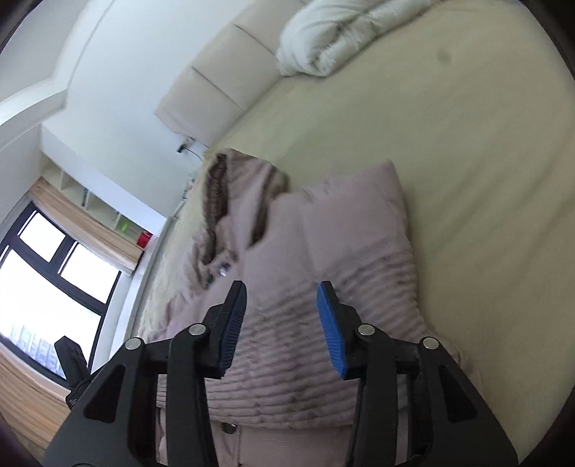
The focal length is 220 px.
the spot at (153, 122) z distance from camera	1.48 meters
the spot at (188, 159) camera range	1.81 meters
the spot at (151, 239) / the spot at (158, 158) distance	0.83 meters
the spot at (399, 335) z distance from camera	0.11 meters
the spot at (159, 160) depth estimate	1.75 meters
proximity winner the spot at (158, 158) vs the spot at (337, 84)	The spot at (337, 84)
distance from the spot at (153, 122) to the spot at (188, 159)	0.49 meters
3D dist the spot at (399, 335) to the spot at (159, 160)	2.16 meters
